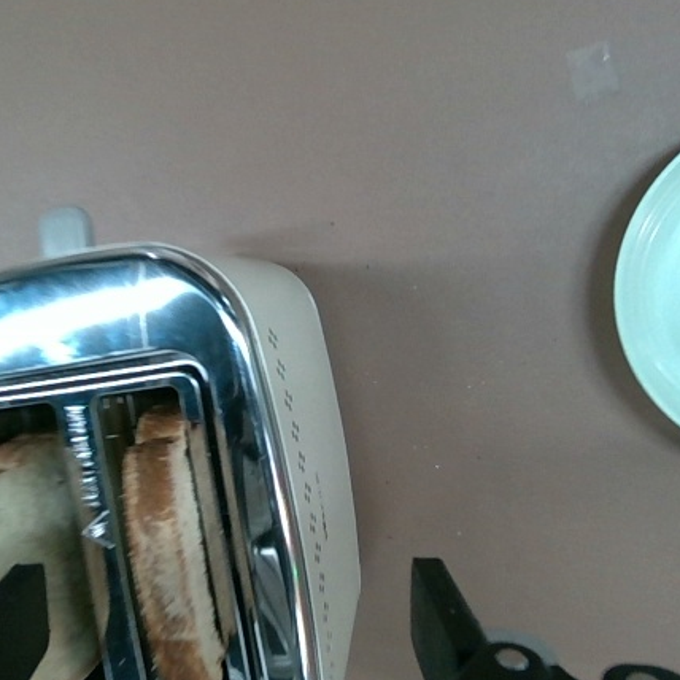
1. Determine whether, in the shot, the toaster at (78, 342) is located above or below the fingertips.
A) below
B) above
B
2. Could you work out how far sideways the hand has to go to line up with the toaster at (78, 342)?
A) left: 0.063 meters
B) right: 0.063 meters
A
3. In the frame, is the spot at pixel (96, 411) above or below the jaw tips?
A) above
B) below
A
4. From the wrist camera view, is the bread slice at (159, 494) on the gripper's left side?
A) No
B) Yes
B
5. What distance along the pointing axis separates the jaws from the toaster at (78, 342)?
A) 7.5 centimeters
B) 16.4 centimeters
A
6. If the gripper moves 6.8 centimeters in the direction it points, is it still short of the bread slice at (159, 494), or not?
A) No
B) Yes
A
